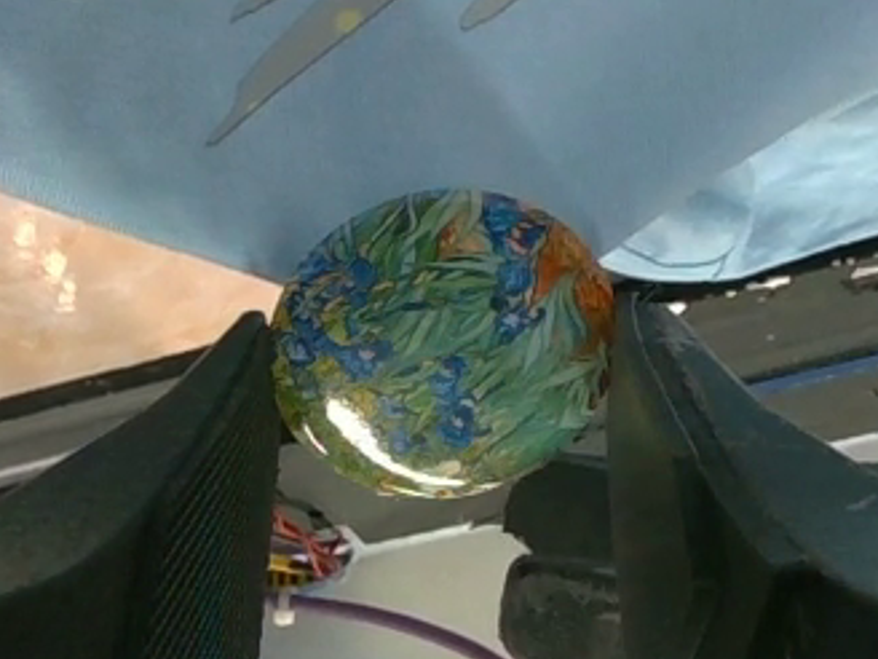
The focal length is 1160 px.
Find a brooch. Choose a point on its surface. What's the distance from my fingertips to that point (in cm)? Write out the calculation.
Where the fingertips would meet: pixel (460, 331), depth ≈ 14.9 cm
Brooch: pixel (445, 365), depth ≈ 13.3 cm
Ahead = object depth − fingertip depth = 13.3 − 14.9 = -1.6 cm
Right of the fingertips ≈ -0.2 cm
Down from the fingertips ≈ 0.2 cm
Straight-line distance = √(ahead² + right² + down²) = √((-1.6)² + (-0.2)² + 0.2²) = 1.6 cm
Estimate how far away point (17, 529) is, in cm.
7.7
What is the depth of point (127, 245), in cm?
31.6
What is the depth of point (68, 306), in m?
0.336
